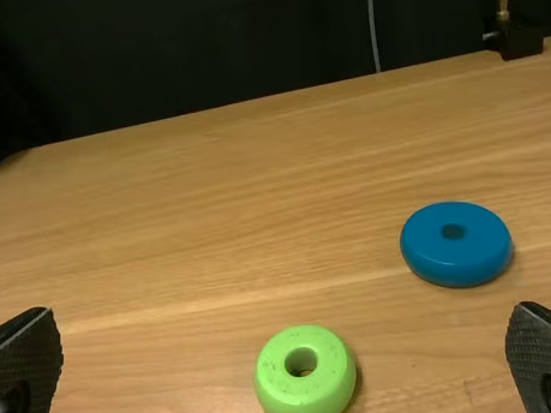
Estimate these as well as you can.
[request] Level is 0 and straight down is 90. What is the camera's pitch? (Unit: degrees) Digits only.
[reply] 34
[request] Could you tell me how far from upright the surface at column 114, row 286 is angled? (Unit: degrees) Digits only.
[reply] 90
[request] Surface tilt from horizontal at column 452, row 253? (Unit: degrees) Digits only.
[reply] 3
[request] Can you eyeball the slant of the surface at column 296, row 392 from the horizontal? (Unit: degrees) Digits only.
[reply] 4
